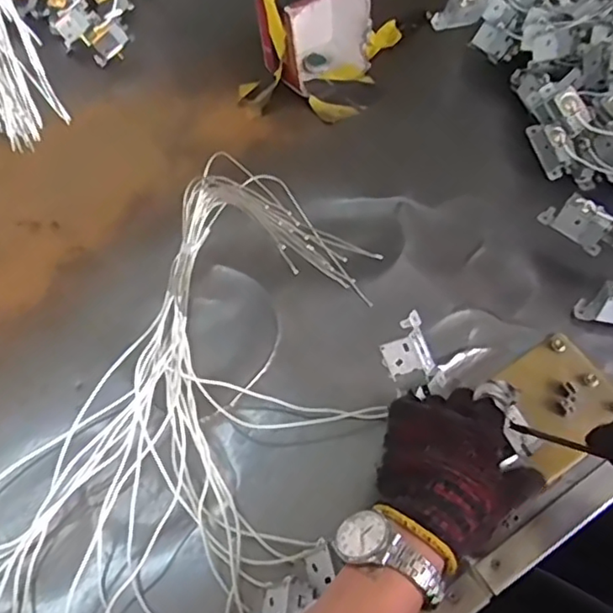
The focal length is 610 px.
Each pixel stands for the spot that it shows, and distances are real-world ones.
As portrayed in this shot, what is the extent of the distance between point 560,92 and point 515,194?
115mm

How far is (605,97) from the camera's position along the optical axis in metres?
0.645

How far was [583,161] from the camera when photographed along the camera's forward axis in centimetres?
64.8

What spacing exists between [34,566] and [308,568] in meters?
0.230

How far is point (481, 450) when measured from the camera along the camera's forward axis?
1.410 feet

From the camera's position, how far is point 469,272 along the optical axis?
2.046ft

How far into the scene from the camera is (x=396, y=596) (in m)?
0.368

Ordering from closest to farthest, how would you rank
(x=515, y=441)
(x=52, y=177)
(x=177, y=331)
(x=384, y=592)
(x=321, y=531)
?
(x=384, y=592) → (x=515, y=441) → (x=321, y=531) → (x=177, y=331) → (x=52, y=177)

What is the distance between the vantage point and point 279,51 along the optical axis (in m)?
0.759

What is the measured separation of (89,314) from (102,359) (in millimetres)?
55

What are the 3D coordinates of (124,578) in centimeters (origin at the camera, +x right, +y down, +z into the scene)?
(-14.4, 21.5, 48.2)

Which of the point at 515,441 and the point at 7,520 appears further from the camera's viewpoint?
the point at 7,520

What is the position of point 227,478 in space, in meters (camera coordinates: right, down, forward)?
(-0.068, 0.148, 0.525)

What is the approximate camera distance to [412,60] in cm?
81.8

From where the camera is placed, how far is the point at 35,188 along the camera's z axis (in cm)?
72.7

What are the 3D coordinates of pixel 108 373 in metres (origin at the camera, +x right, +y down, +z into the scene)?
(-0.186, 0.063, 0.572)

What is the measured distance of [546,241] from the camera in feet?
2.130

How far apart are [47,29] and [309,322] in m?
0.653

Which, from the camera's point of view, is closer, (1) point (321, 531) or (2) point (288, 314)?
(1) point (321, 531)

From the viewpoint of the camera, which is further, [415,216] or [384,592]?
[415,216]

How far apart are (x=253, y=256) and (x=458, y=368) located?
0.238 metres

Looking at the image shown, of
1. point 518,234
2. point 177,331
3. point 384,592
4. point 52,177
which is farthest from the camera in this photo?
point 52,177

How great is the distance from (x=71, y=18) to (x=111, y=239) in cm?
37.3
